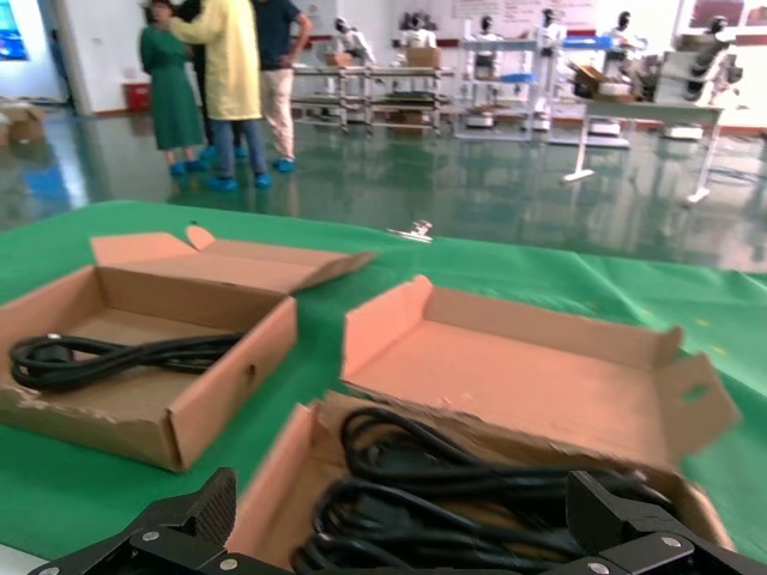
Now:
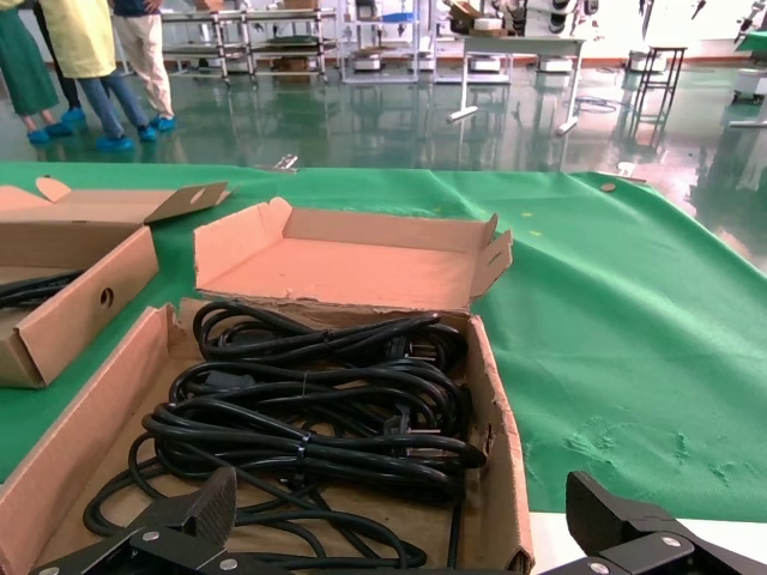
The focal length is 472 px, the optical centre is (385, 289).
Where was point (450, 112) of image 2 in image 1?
[562, 173]
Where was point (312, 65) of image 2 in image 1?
[425, 119]
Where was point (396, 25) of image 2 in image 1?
[512, 85]
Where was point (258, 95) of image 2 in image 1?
[371, 144]
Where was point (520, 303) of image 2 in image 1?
[719, 450]
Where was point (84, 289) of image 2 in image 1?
[232, 367]
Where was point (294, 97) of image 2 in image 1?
[405, 148]
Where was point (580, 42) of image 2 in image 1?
[719, 111]
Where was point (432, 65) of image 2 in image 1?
[546, 125]
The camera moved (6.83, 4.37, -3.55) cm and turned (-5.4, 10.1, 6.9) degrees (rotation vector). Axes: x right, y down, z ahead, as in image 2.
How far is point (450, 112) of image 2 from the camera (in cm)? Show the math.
Match in image 1: (562, 173)
Lens distortion: small
Without the rotation = (562, 173) rotated by (5.4, -10.1, -6.9) degrees = (459, 116)
Parallax in x = 459 - 450 = 9 px, too small to triangulate
Depth by eye ≈ 374.0 cm
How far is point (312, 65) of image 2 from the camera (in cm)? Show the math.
Match in image 1: (425, 119)
Lens distortion: small
Without the rotation = (425, 119) rotated by (5.4, -10.1, -6.9) degrees = (317, 67)
Parallax in x = 317 - 312 = 5 px, too small to triangulate
Depth by eye ≈ 488.5 cm
